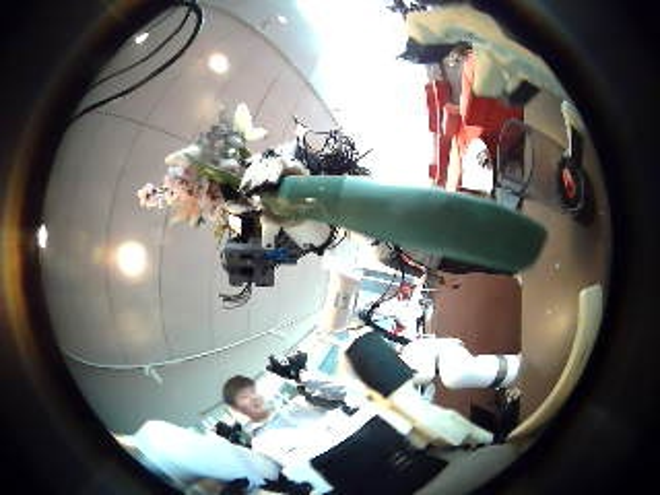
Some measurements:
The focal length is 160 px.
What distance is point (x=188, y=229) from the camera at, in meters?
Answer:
1.164
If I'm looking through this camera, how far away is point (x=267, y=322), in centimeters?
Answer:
219.8
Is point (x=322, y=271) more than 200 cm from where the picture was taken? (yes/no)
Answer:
Yes
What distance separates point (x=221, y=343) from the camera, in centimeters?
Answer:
148.8
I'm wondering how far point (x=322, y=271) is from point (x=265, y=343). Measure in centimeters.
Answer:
200.8
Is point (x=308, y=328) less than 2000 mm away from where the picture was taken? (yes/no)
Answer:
No
